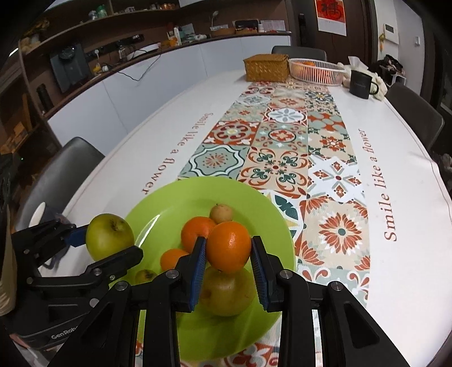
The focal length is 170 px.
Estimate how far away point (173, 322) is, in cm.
5.1
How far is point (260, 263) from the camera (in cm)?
8.9
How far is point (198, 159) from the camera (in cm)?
29.4
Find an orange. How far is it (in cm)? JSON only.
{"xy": [229, 247], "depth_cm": 10.2}
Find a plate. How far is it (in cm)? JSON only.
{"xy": [169, 203], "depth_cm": 22.2}
